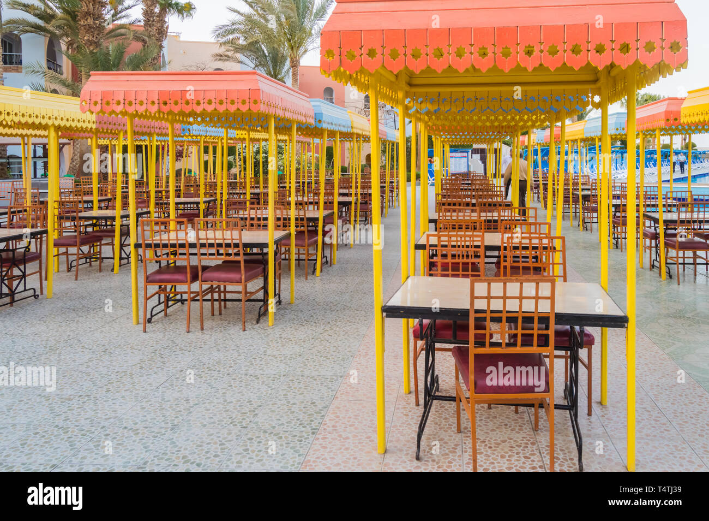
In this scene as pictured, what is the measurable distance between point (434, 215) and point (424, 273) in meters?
7.83

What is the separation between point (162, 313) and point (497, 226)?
170 inches

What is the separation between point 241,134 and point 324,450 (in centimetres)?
1414

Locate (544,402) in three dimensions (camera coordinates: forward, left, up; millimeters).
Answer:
(3398, -1070, -799)

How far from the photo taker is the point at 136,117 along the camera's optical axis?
6.99m

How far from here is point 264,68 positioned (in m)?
24.1

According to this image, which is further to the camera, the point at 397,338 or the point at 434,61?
the point at 397,338

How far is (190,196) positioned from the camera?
15375 millimetres

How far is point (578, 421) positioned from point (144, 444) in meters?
2.67

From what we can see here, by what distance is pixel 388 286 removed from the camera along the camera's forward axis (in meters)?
8.09

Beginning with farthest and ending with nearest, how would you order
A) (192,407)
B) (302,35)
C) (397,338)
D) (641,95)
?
1. (641,95)
2. (302,35)
3. (397,338)
4. (192,407)

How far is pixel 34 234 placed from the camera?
7.12 metres

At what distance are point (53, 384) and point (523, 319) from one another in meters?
3.44

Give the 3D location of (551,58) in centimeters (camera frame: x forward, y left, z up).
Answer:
(293, -96, 98)

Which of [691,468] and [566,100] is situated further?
[566,100]

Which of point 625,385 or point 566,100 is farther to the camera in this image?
point 566,100

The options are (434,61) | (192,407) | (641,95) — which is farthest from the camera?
(641,95)

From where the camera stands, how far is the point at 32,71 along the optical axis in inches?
788

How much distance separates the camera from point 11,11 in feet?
75.6

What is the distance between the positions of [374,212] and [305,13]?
65.1ft

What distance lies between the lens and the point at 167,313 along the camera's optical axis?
6.70m

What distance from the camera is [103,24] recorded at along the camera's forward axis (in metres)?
19.6

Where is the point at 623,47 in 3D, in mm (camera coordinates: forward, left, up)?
(2904, -1299, 1028)
